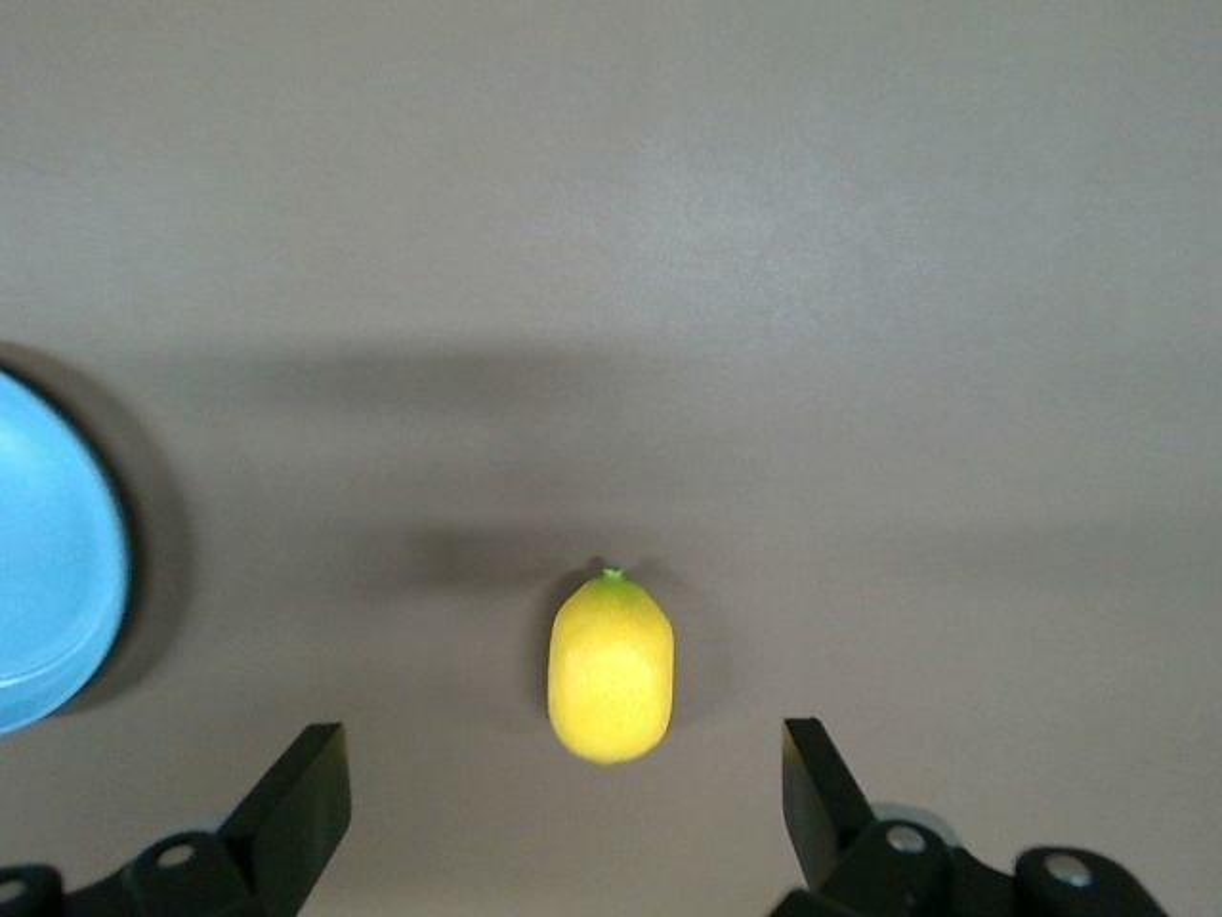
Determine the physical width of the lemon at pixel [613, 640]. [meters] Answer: 0.054 meters wide.
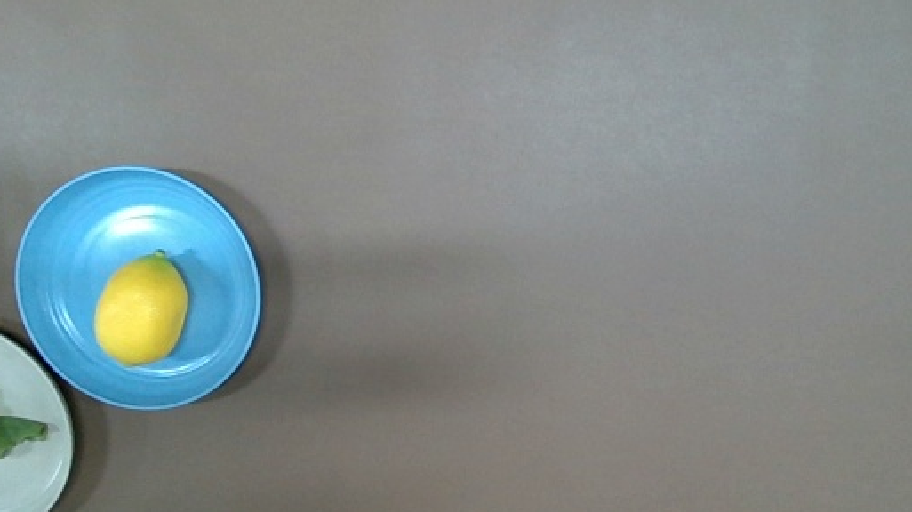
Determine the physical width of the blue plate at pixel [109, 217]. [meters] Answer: 0.196 meters wide.
